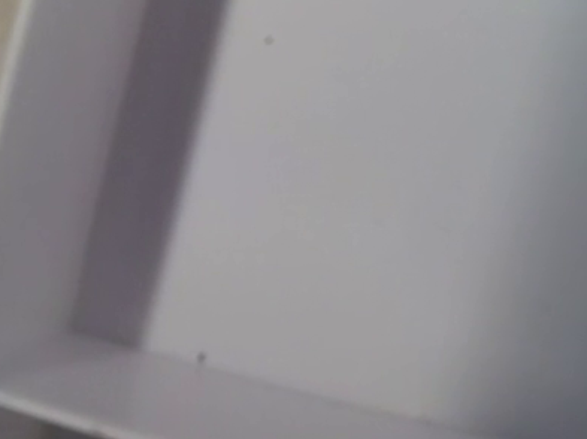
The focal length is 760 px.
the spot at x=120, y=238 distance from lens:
4.1 inches
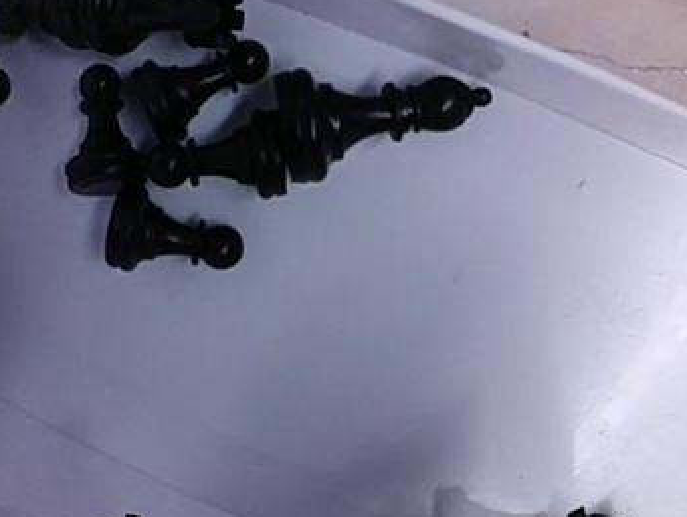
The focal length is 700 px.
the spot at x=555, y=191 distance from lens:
4.9 inches
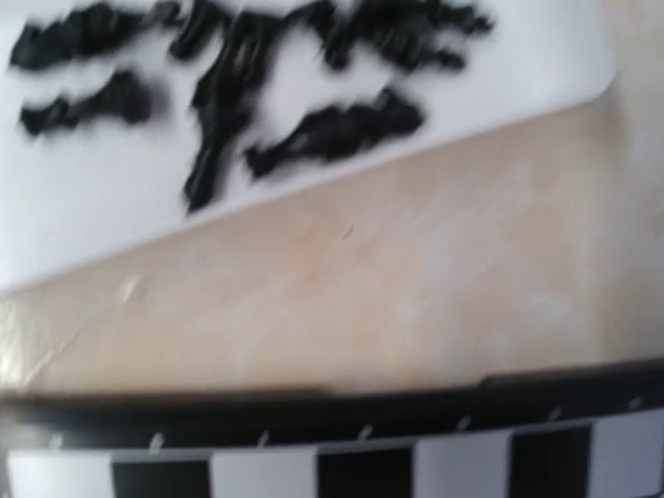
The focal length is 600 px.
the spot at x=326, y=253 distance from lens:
7.5 inches
